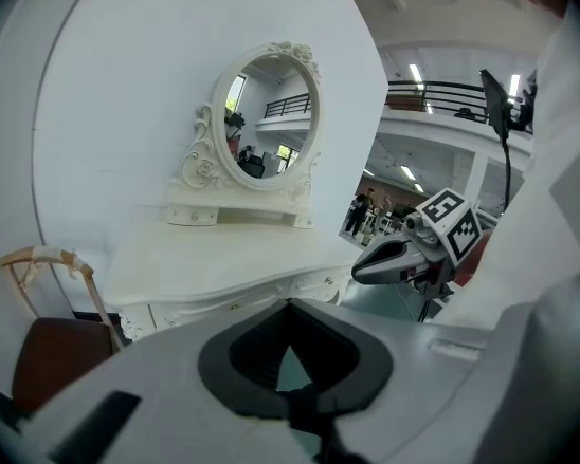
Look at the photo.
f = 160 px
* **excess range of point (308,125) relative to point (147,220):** 0.343 m
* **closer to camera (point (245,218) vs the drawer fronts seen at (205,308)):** The drawer fronts seen at (205,308)
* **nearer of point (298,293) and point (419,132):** Point (298,293)
